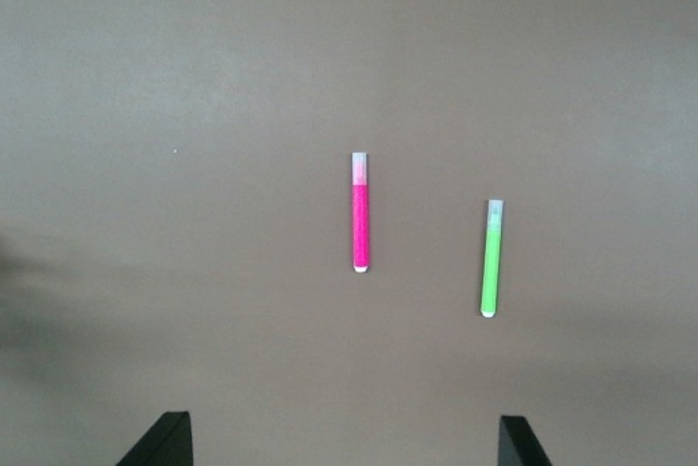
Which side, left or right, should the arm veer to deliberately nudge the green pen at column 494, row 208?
right
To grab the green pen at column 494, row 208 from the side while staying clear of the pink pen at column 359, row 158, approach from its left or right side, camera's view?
right
